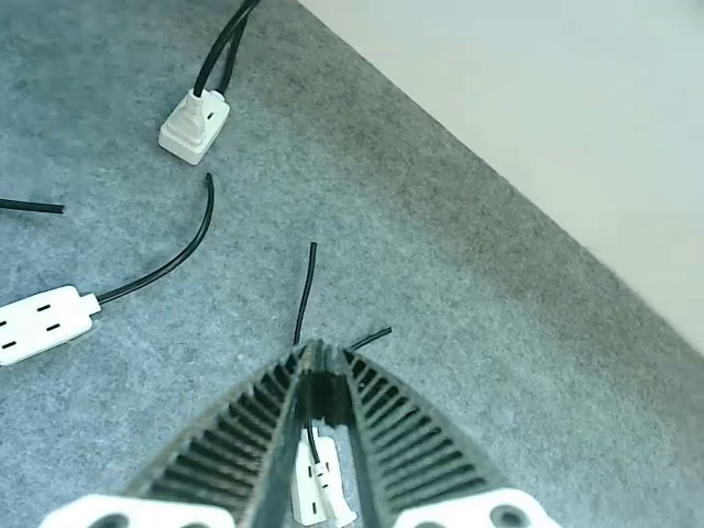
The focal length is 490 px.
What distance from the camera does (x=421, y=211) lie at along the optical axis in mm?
416

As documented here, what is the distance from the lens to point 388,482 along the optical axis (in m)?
0.086

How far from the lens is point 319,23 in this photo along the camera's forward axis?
1.412 ft

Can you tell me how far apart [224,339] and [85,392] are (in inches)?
3.31

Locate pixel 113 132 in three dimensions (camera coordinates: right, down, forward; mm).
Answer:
(-171, -90, 338)

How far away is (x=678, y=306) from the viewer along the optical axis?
0.453 meters

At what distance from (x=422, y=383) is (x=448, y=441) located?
286mm

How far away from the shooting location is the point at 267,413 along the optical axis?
101 millimetres

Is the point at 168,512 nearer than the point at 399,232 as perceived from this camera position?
Yes

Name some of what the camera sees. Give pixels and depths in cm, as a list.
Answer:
- small white plug (312, 487): 31.2 cm
- pale floor strip (550, 132): 38.8 cm

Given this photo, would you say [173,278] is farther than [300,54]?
No

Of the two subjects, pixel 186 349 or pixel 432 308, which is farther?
pixel 432 308

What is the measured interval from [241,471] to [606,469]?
1.378ft

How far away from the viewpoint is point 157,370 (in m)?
0.310

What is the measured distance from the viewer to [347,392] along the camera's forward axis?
112 mm

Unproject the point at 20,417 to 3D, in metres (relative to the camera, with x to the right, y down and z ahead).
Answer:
(-0.192, 0.085, 0.275)

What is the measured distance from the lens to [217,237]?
1.138 ft
